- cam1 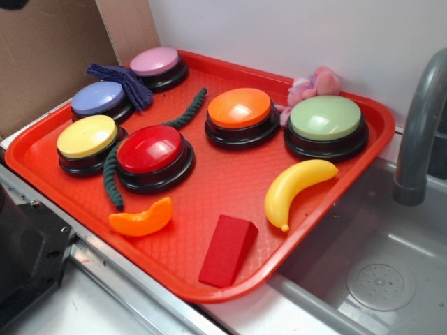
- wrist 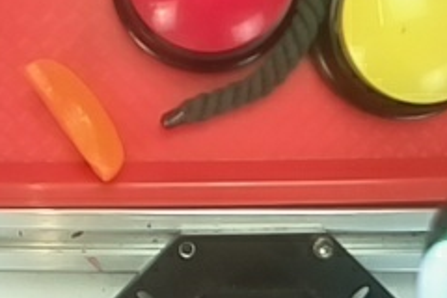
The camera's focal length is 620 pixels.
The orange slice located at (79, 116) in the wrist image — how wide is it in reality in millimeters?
20
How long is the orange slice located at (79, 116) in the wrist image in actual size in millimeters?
60
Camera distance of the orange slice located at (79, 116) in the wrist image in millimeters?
263
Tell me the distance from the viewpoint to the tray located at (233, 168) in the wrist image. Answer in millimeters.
286
